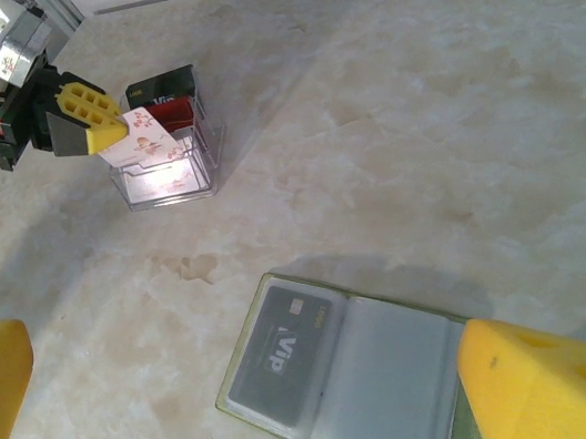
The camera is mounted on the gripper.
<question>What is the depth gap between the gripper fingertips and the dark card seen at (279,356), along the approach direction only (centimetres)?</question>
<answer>15.0 centimetres</answer>
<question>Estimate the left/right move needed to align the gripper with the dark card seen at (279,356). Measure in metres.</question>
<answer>right by 0.025 metres</answer>
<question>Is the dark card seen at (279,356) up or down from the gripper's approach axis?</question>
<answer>down</answer>
